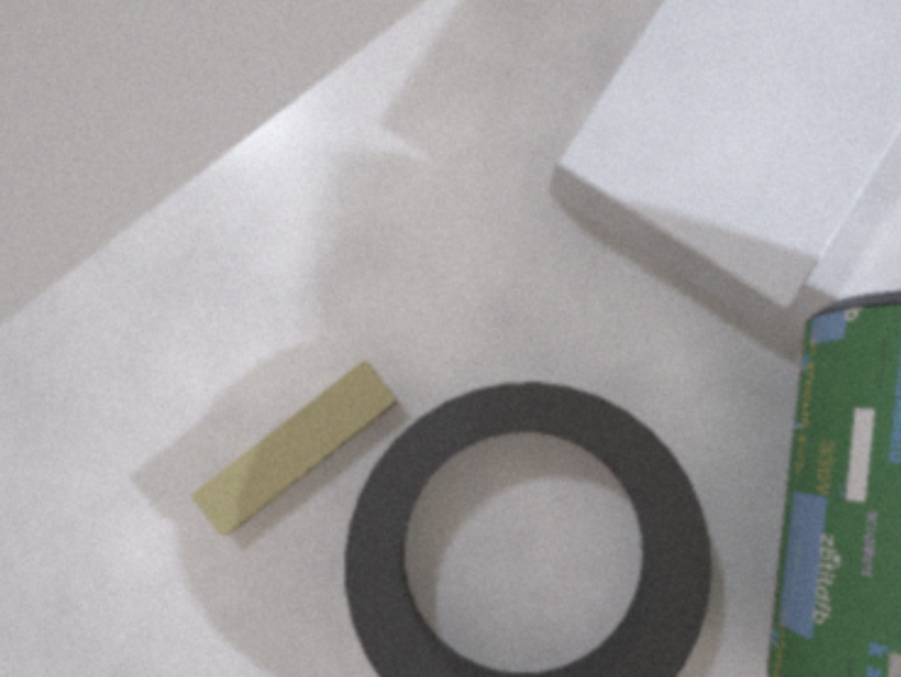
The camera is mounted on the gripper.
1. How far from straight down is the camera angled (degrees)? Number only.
8
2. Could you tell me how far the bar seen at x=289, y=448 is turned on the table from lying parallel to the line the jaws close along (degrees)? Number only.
39
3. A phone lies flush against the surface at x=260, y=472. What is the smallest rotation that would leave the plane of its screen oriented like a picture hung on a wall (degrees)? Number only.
90
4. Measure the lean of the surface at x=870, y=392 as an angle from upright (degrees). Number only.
32
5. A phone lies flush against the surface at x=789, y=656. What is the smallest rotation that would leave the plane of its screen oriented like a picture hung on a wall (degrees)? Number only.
5
